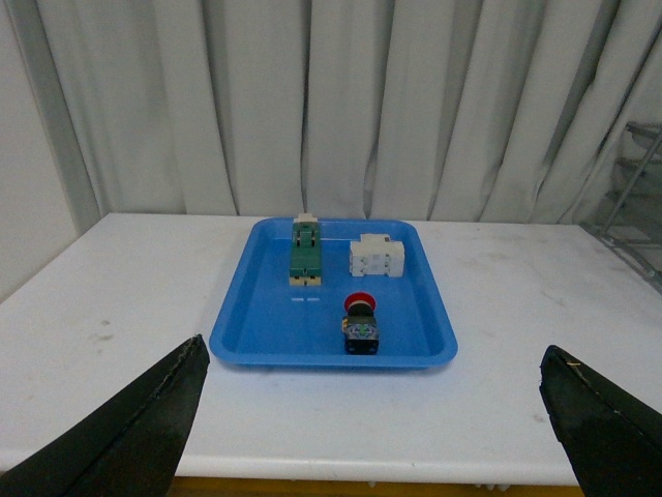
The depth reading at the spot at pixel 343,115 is 643mm.
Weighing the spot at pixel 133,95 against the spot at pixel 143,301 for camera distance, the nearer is the spot at pixel 143,301.
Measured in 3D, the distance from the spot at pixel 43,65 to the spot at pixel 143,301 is 386mm.
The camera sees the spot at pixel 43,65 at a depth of 601mm.
